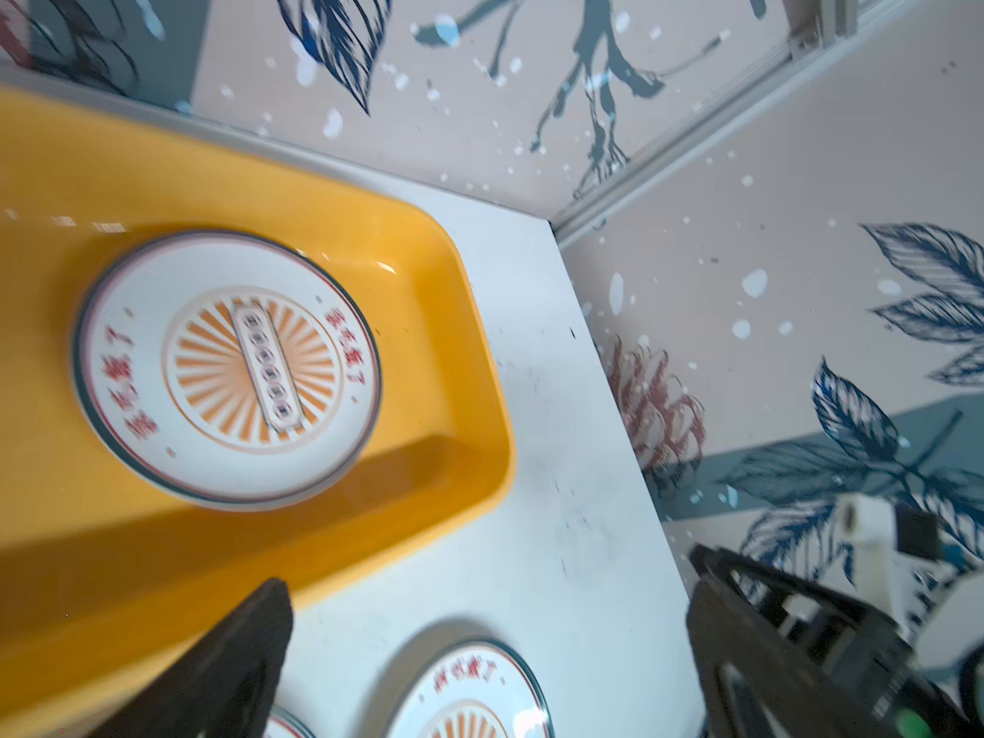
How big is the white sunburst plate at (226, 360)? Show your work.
True span ≈ 17.4 cm
Opposite edges: (161, 487), (292, 252)
Span in the image = √((292 − 161)² + (487 − 252)²) = 269 px
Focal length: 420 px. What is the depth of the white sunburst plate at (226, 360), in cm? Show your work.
Depth = focal length × true span ÷ span in the image = 420 × 17.4 ÷ 269 = 27.2 cm
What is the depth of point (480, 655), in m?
0.329
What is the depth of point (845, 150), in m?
0.508
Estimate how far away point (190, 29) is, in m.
0.290
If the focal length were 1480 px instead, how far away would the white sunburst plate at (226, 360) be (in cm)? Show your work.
Depth = focal length × true span ÷ span in the image = 1480 × 17.4 ÷ 269 = 95.7 cm
